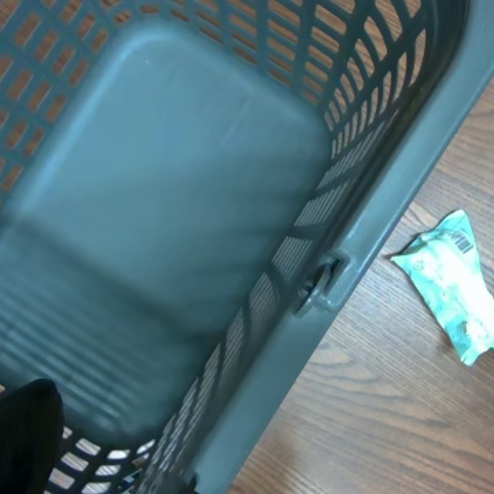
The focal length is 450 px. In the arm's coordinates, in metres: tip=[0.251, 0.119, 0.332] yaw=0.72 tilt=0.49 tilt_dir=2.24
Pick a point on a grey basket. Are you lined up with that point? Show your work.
Grey basket: at (140, 169)
Going straight down, the gripper lands at: (283, 346)
Error right in the picture ≈ -0.132 m
Error up in the picture ≈ 0.117 m
Picture right, in the arm's axes = (cos(yaw), sin(yaw)) = (cos(0.72), sin(0.72)) = (0.752, 0.659)
Picture up, in the arm's axes = (-sin(yaw), cos(yaw)) = (-0.659, 0.752)
Move = error right × picture right + error up × picture up = -0.132 × (0.752, 0.659) + 0.117 × (-0.659, 0.752) = (-0.176, 0.001) m
New position = tip + move = (0.251, 0.119) + (-0.176, 0.001) = (0.075, 0.120) m
Length of the move = √((-0.176)² + 0.001²) = 0.176 m
Lined up (within 0.02 m)? 0.176 ≥ 0.02, so no
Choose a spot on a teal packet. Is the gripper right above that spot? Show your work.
Teal packet: at (439, 260)
Going straight down, the gripper lands at: (283, 346)
Error right in the picture ≈ 0.156 m
Error up in the picture ≈ 0.034 m
Picture right, in the arm's axes = (cos(yaw), sin(yaw)) = (cos(0.72), sin(0.72)) = (0.752, 0.659)
Picture up, in the arm's axes = (-sin(yaw), cos(yaw)) = (-0.659, 0.752)
Move = error right × picture right + error up × picture up = 0.156 × (0.752, 0.659) + 0.034 × (-0.659, 0.752) = (0.095, 0.128) m
New position = tip + move = (0.251, 0.119) + (0.095, 0.128) = (0.346, 0.247) m
Length of the move = √(0.095² + 0.128²) = 0.159 m
Lined up (within 0.02 m)? 0.159 ≥ 0.02, so no
